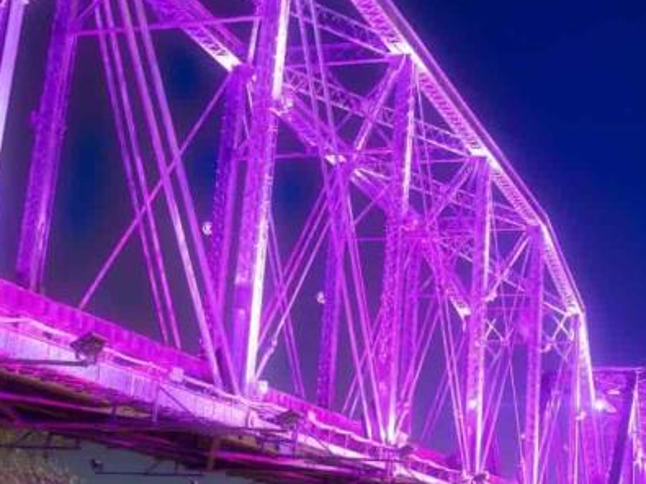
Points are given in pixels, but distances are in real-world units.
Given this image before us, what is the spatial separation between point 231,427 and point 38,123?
544 centimetres

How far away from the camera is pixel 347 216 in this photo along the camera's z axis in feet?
87.5

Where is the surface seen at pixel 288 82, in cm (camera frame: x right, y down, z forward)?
(-82, -390, 2983)

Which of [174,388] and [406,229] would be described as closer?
[174,388]

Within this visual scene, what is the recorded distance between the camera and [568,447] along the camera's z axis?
174 ft

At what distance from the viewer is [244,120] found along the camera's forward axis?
25055 millimetres

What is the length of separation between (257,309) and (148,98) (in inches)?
215

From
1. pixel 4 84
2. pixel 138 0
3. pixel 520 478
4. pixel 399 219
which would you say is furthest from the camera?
pixel 520 478

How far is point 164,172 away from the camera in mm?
16719

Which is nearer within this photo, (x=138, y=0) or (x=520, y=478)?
(x=138, y=0)

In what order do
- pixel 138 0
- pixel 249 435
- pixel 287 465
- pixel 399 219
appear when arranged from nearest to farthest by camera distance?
pixel 138 0, pixel 249 435, pixel 287 465, pixel 399 219

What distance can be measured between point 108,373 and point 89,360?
151 cm

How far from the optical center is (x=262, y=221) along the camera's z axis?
21.0 m

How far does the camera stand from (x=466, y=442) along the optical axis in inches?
1307

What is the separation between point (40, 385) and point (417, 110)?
61.1 ft

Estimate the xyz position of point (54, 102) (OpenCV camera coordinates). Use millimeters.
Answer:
(-4034, -2132, 18951)

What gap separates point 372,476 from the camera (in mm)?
25286

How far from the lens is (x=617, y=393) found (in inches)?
2891

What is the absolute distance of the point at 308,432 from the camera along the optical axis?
21.1 m

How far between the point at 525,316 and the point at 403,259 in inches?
880

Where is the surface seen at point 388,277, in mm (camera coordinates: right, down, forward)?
(1572, 837, 28954)

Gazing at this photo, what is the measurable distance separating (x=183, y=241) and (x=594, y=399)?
167 feet

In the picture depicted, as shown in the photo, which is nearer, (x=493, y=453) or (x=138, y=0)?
(x=138, y=0)
